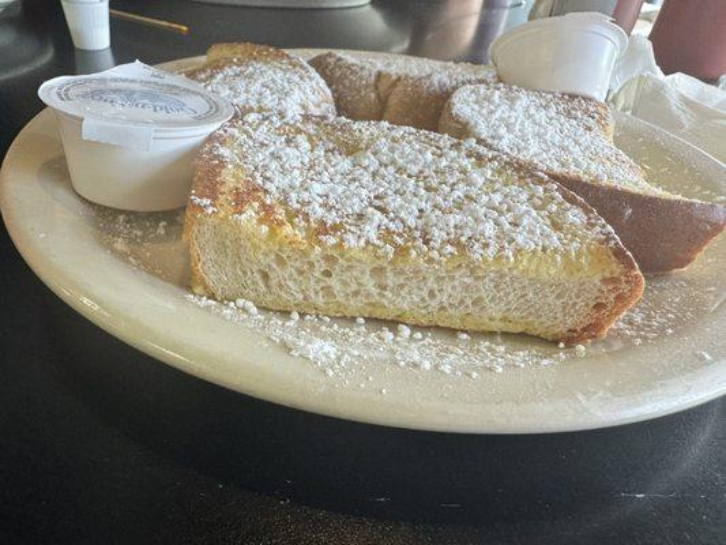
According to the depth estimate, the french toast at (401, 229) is 11.2 in from the camera.
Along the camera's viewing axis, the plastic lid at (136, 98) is 12.2 in out.
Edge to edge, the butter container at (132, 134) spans 2.1 in.
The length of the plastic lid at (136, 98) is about 2.5 in.
